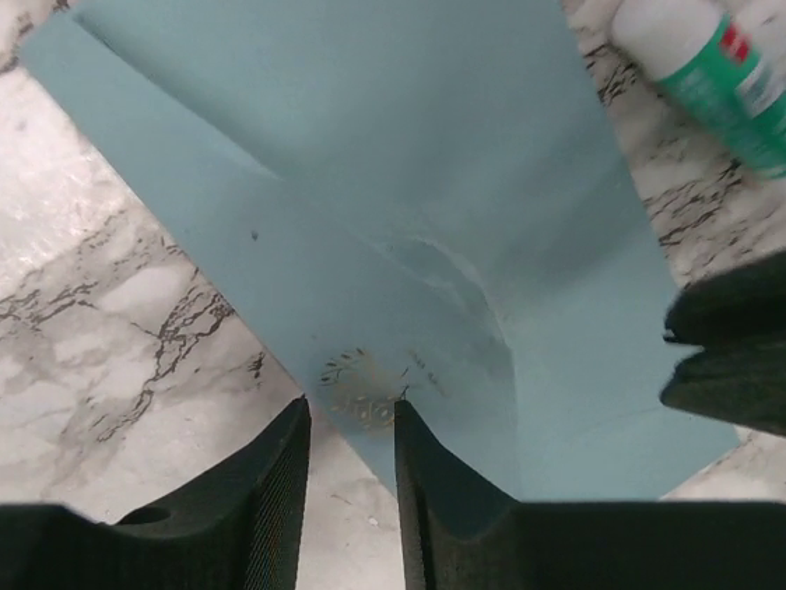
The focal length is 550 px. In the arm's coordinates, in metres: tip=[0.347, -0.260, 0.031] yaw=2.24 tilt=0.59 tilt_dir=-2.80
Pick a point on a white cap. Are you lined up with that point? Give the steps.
White cap: pixel (662, 34)
Where the gripper would land: (344, 393)
Error right in the image ≈ 0.079 m
Error up in the image ≈ 0.095 m
Image right, in the arm's axes = (cos(yaw), sin(yaw)) = (cos(2.24), sin(2.24)) = (-0.620, 0.784)
Image up, in the arm's axes = (-sin(yaw), cos(yaw)) = (-0.784, -0.620)
Move = error right * image right + error up * image up = 0.079 * (-0.620, 0.784) + 0.095 * (-0.784, -0.620) = (-0.123, 0.003) m
New position = tip + move = (0.347, -0.260) + (-0.123, 0.003) = (0.224, -0.257) m
Length of the move = sqrt((-0.123)^2 + 0.003^2) = 0.123 m
Lined up (within 0.02 m)? 0.123 >= 0.02, so no
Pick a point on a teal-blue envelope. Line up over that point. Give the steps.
Teal-blue envelope: pixel (395, 178)
Where the gripper would land: (344, 393)
Error right in the image ≈ 0.014 m
Error up in the image ≈ 0.060 m
Image right, in the arm's axes = (cos(yaw), sin(yaw)) = (cos(2.24), sin(2.24)) = (-0.620, 0.784)
Image up, in the arm's axes = (-sin(yaw), cos(yaw)) = (-0.784, -0.620)
Move = error right * image right + error up * image up = 0.014 * (-0.620, 0.784) + 0.060 * (-0.784, -0.620) = (-0.056, -0.026) m
New position = tip + move = (0.347, -0.260) + (-0.056, -0.026) = (0.291, -0.286) m
Length of the move = sqrt((-0.056)^2 + (-0.026)^2) = 0.062 m
Lined up to begin with (within 0.02 m)? 0.062 >= 0.02, so no
